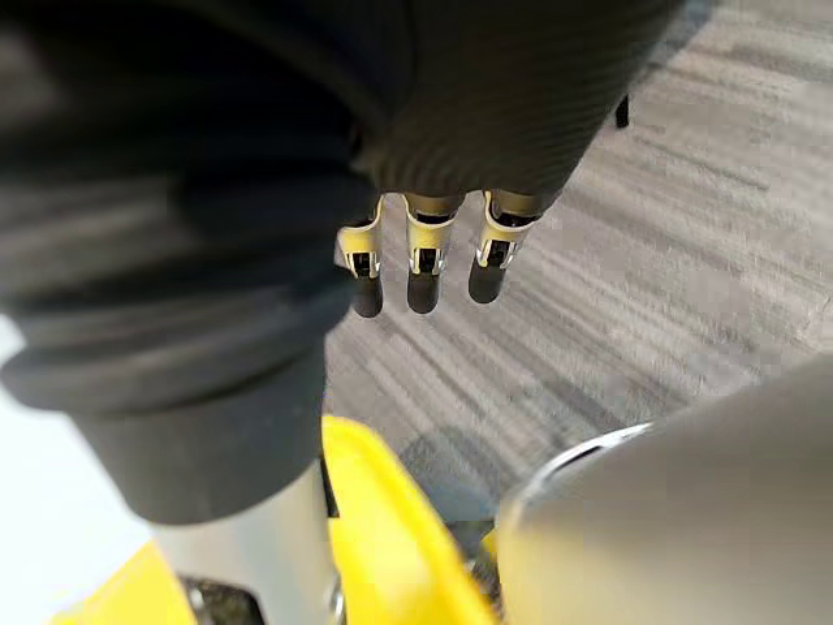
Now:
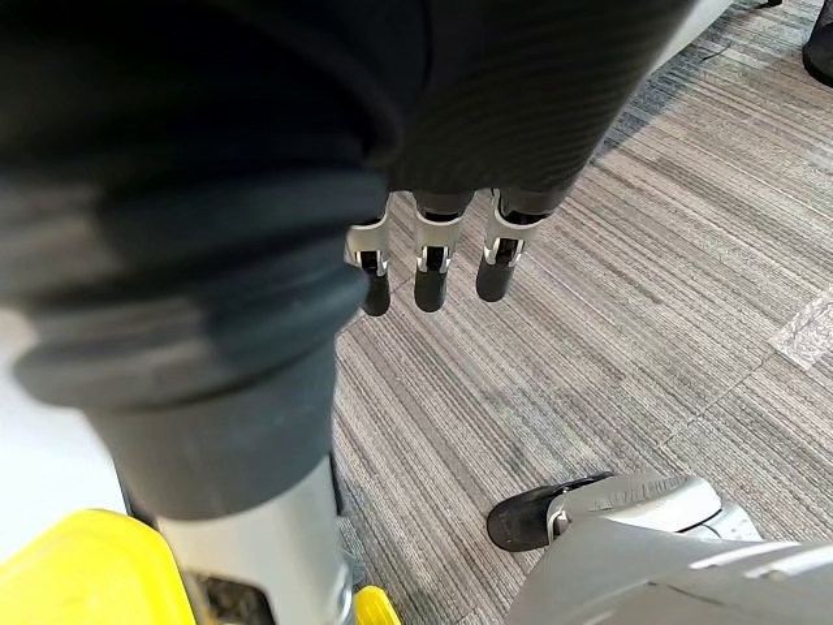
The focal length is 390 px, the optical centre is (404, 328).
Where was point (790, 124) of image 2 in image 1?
out of view
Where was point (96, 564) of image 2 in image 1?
hidden
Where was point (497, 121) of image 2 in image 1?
on the gripper
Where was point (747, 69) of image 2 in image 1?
out of view
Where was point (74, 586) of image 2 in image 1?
hidden
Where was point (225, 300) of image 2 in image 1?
on the gripper
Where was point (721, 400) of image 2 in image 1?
out of view
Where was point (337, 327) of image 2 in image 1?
on the gripper
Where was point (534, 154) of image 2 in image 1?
on the gripper
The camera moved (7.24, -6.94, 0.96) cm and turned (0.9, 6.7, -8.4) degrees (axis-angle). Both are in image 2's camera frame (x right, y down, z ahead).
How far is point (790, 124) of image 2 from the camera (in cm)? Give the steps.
Same point in image 1: out of view, so can't triangulate
Depth ≈ 56.6 cm
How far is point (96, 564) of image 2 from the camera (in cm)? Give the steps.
Same point in image 1: hidden, so can't triangulate
Depth ≈ 23.0 cm
